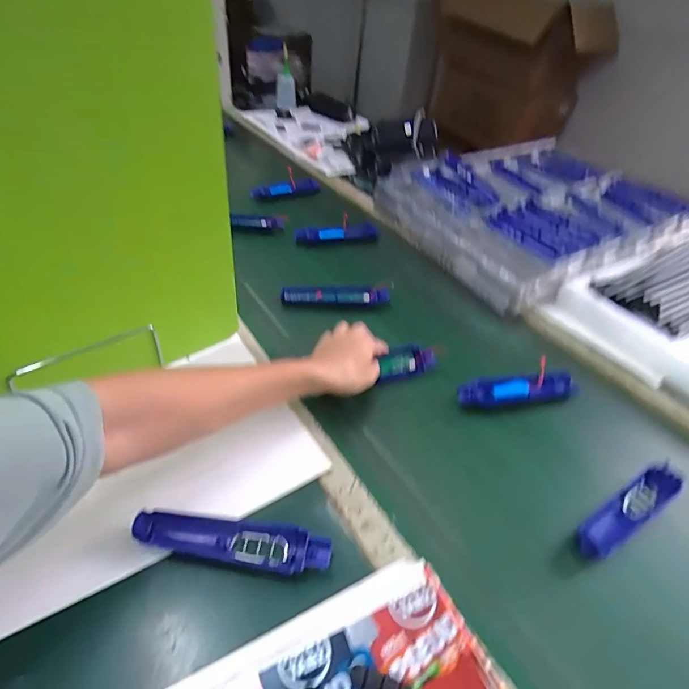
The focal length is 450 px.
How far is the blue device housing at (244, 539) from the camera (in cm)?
40.3
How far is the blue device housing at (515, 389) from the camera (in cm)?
58.9
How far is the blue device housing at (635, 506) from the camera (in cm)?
47.2
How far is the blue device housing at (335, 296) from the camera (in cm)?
71.0
